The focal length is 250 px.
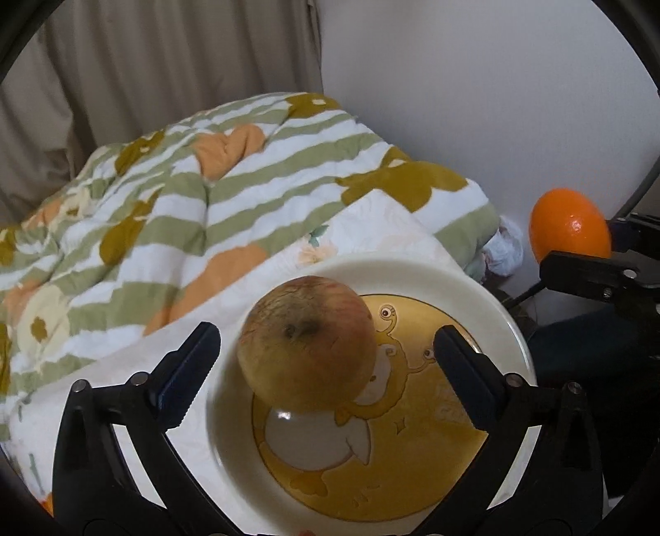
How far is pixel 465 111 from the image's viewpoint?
515 mm

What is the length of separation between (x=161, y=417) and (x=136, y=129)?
1293 millimetres

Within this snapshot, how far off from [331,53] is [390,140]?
475 millimetres

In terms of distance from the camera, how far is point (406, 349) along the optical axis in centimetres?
15.6

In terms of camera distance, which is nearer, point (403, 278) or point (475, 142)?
point (403, 278)

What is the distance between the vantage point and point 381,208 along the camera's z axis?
0.737 ft

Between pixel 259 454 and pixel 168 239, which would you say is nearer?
pixel 259 454

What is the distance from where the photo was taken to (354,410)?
135mm

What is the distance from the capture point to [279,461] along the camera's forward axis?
114 millimetres

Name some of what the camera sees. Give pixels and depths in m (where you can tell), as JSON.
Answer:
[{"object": "yellowish apple", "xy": [307, 342], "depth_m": 0.102}, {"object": "white plate", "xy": [417, 271], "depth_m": 0.164}, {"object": "orange", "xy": [569, 228]}]

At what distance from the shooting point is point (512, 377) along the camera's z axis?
62mm

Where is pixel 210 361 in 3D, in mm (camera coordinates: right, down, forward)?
(-50, 47, 93)

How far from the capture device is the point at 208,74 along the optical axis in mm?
819

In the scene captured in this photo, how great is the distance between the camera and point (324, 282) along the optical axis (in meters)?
0.127

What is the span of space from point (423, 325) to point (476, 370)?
0.096 m

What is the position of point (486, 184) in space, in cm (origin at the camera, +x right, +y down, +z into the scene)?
(42.4, -18.2, 57.4)

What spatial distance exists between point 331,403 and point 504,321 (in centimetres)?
12.3

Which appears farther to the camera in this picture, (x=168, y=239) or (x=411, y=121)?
(x=411, y=121)
